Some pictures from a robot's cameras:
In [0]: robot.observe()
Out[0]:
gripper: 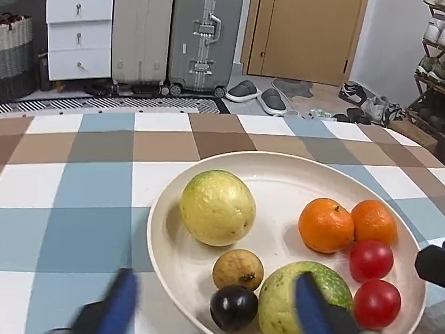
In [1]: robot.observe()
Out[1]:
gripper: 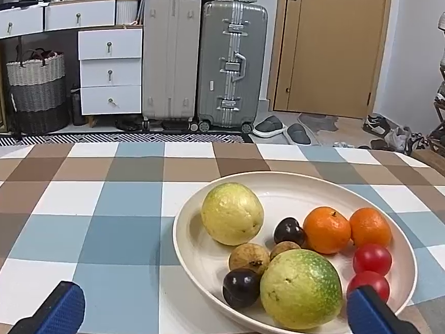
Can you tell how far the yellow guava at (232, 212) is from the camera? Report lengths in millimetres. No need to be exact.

about 246 millimetres

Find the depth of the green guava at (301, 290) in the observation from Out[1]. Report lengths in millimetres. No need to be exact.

about 174 millimetres

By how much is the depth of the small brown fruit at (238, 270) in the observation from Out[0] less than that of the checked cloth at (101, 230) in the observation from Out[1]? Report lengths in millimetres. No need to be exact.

95 millimetres

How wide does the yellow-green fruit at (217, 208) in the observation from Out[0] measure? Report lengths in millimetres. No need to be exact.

about 50 millimetres

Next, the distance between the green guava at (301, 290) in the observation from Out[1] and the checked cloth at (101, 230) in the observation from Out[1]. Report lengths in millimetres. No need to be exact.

about 189 millimetres

